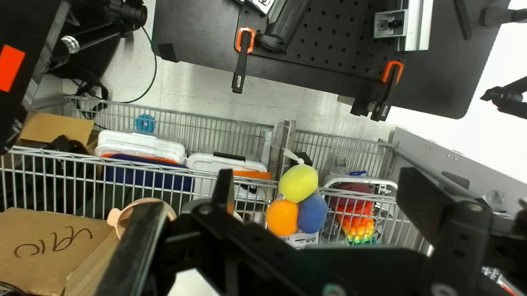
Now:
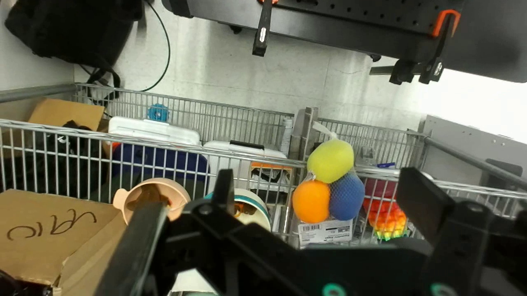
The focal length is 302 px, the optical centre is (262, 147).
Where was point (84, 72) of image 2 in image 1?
[72, 83]
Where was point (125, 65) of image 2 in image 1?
[113, 77]
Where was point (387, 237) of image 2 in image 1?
[356, 240]
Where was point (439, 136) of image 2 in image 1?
[405, 147]
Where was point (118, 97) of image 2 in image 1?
[106, 107]
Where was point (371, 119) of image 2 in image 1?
[346, 130]
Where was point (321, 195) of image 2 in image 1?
[290, 212]
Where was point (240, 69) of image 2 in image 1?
[223, 82]
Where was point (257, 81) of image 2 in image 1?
[239, 94]
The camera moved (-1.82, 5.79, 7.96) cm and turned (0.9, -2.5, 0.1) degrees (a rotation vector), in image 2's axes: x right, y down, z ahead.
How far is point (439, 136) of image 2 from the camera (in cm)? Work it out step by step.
Same point in image 1: (405, 147)
Lens distortion: small
Without the rotation = (405, 147) rotated by (-0.9, 2.5, -0.1) degrees = (422, 152)
Shift in x = 422 - 439 = -17 px
Pixels from centre = 422 - 262 = 160 px
Depth = (focal length · move right - pixels from centre · move ahead) / shift = (302 · (-1.82) - 160 · 7.96) / (-17) = (-549.64 - 1273.6) / (-17) = -1823.24 / (-17) = 107.2 cm
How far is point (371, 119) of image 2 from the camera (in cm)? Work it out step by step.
Same point in image 1: (346, 130)
Lens distortion: small
Without the rotation = (346, 130) rotated by (-0.9, 2.5, -0.1) degrees = (360, 134)
Shift in y = 134 - 119 = 15 px
Pixels from centre = 134 - 147 = -13 px
Depth = (focal length · move down - pixels from centre · move ahead) / shift = (302 · 5.79 - (-13) · 7.96) / 15 = (1748.58 - (-103.48)) / 15 = 1852.06 / 15 = 123.5 cm
